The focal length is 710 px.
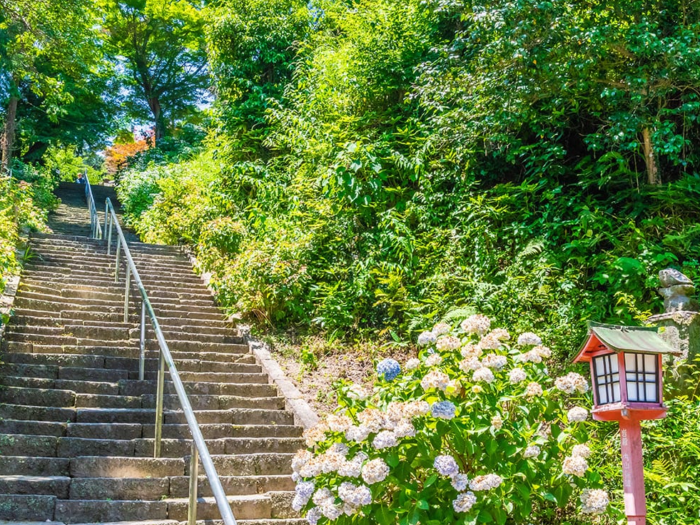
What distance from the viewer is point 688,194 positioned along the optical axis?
22.0ft

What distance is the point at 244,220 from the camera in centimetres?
1099

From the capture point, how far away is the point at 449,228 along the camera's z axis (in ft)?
24.8

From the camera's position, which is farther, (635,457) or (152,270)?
(152,270)

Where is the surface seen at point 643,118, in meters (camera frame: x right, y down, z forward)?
(2.66, -1.31, 6.37)

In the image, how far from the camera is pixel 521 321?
19.5ft

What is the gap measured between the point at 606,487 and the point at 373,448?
1.58m

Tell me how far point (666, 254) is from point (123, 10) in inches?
893

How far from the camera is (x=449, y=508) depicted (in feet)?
12.0

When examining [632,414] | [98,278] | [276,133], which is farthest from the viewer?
[276,133]

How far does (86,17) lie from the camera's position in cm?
973

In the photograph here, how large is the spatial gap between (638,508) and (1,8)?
899 centimetres

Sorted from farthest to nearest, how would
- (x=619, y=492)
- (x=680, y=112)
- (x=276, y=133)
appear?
1. (x=276, y=133)
2. (x=680, y=112)
3. (x=619, y=492)

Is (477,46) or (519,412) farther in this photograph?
(477,46)

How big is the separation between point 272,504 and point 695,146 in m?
5.67

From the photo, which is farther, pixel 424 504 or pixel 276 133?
pixel 276 133

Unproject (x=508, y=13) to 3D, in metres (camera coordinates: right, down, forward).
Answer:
(1.42, -2.23, 6.36)

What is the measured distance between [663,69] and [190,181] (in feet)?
32.5

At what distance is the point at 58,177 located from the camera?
22248 mm

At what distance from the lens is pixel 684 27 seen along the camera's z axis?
6392 mm

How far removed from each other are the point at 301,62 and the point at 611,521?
35.3 ft

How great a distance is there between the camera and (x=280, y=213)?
33.3ft

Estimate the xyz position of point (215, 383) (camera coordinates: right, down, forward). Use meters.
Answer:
(-1.24, 1.12, 6.60)
